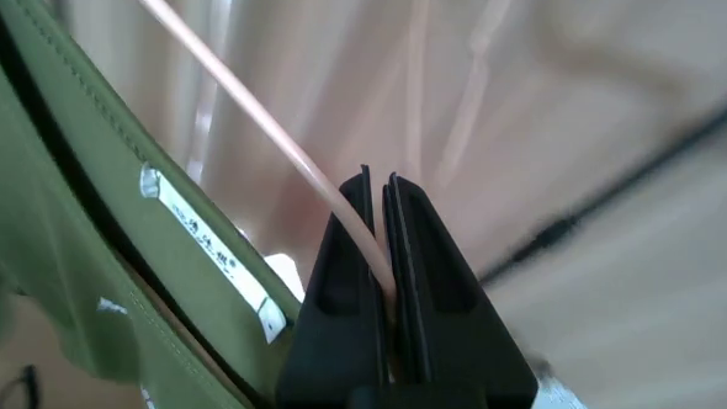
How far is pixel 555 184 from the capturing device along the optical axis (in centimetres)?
70.0

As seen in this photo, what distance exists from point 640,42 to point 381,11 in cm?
33.9

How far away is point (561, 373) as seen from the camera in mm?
1035

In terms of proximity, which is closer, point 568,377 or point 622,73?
point 622,73

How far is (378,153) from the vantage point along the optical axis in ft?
2.57

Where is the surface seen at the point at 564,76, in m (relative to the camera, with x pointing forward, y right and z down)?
(0.571, 0.284, -0.180)

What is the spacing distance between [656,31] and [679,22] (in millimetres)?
22

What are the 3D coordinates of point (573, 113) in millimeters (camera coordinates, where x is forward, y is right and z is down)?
(603, 312, -134)

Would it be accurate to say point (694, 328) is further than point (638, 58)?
Yes

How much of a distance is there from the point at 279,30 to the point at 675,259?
2.632ft

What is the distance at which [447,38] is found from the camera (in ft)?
1.92

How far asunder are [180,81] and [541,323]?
0.97m

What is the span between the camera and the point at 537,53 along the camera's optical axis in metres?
0.56

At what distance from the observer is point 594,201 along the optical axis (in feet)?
2.29

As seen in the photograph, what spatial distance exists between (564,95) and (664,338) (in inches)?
23.08

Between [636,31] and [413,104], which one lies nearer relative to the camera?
[636,31]

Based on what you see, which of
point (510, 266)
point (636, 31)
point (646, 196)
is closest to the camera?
point (636, 31)

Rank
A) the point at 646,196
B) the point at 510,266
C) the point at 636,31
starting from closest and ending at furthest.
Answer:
the point at 636,31
the point at 646,196
the point at 510,266

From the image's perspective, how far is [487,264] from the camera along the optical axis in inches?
35.60

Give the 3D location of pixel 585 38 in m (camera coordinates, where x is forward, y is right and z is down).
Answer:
(0.530, 0.291, -0.217)

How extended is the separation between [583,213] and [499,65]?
32.2 centimetres

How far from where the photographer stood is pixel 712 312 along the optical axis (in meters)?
0.74

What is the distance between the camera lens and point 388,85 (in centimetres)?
67.1
